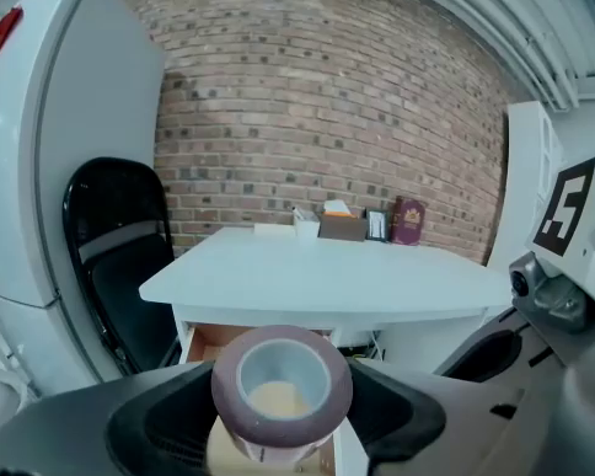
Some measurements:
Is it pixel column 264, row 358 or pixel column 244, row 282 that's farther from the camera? pixel column 244, row 282
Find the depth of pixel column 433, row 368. 21 in
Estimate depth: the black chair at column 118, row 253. 15 in
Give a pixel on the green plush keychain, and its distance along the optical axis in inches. no green plush keychain in view
